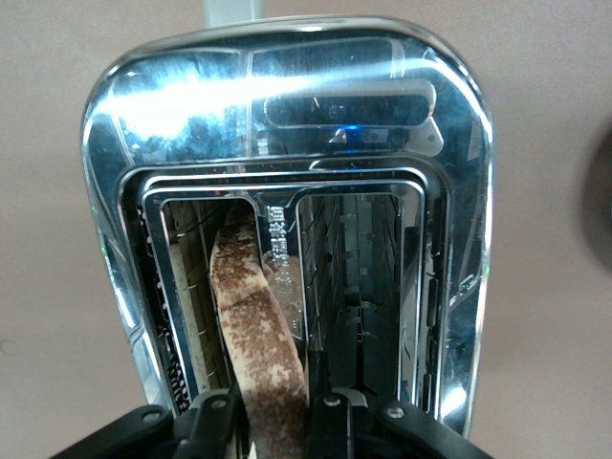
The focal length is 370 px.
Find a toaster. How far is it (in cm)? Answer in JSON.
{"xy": [345, 126], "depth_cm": 12.3}
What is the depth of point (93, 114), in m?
0.129
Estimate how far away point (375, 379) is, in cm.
20.4
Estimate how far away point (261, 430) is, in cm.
11.2
